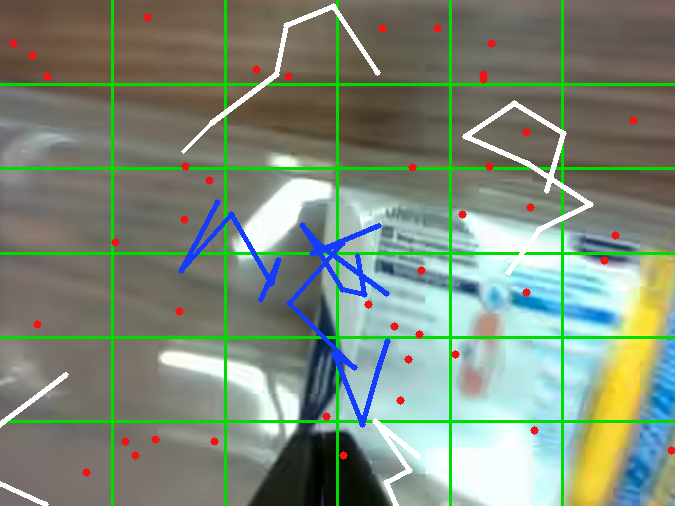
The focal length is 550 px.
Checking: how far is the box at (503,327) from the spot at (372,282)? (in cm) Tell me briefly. Approximately 3.7 centimeters.
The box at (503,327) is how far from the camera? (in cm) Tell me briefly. Looks like 14.7 centimeters.
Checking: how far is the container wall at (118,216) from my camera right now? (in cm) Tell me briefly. Roughly 18.8 centimeters from the viewpoint.
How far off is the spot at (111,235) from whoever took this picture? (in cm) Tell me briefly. Approximately 19.0 centimeters.
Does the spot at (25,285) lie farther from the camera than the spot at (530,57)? Yes.
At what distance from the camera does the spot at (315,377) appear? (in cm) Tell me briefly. Close to 15.7 centimeters.
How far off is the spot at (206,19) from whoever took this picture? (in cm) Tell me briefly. I'd say 17.1 centimeters.
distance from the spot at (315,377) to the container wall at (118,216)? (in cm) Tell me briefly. About 9.2 centimeters, straight-line.
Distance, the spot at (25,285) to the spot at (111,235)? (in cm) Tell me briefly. roughly 4.1 centimeters
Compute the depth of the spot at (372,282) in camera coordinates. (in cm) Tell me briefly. That's 14.9 centimeters.
